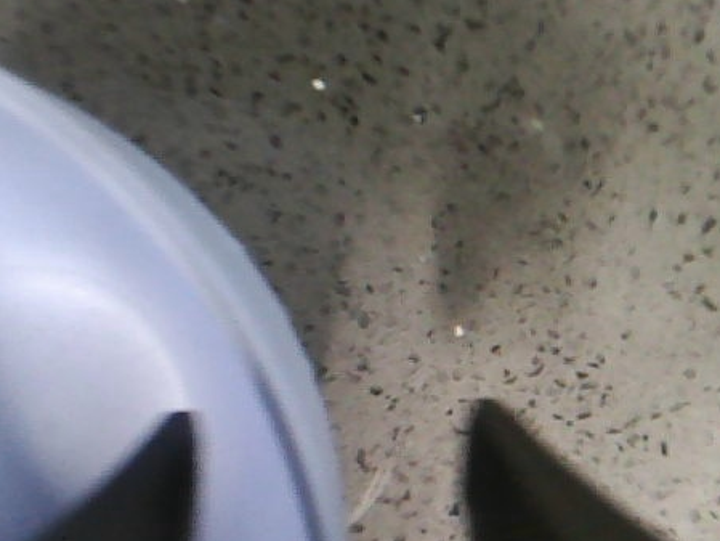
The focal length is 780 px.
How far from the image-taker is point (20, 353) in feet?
0.514

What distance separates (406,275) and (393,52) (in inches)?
1.68

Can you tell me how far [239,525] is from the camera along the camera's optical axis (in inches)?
4.05

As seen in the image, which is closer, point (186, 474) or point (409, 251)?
point (186, 474)

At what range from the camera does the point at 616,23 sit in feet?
0.468

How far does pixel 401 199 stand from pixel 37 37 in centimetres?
7.9

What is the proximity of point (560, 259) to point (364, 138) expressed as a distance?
43 millimetres

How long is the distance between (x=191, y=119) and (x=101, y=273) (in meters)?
0.035

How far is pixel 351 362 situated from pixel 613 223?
0.056 m

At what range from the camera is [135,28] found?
0.152 metres

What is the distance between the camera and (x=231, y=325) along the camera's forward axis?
0.337 feet

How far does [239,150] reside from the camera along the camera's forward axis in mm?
154

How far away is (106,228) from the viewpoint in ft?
0.460

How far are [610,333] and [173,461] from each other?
89mm

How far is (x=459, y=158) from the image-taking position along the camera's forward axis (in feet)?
0.489

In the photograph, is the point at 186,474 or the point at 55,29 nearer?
the point at 186,474

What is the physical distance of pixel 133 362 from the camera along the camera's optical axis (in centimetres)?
15.4

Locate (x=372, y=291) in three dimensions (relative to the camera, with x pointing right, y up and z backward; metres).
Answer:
(0.003, -0.004, -0.154)

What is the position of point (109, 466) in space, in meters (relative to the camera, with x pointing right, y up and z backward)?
(-0.050, -0.039, -0.157)

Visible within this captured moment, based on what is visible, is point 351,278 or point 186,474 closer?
point 186,474

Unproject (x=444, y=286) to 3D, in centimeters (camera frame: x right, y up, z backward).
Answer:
(1.6, -0.3, -15.2)
